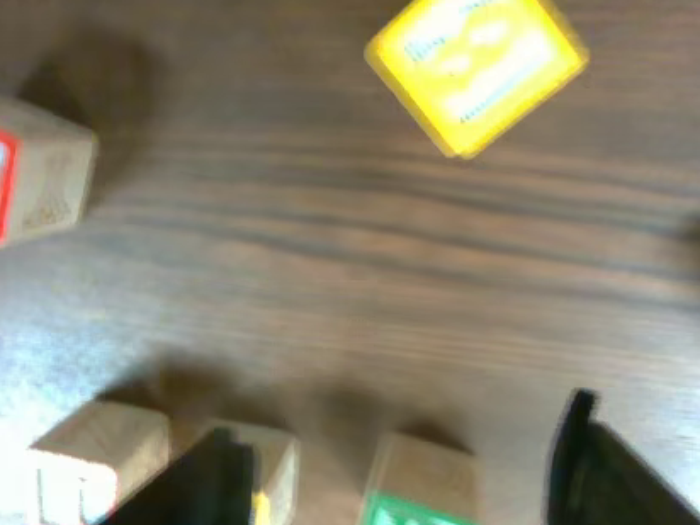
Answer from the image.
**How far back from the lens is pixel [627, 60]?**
13.4 cm

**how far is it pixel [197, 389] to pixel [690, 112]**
16.5 cm

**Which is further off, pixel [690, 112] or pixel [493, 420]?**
pixel [493, 420]

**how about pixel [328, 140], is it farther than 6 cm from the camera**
yes

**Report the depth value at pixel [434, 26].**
11.2 cm

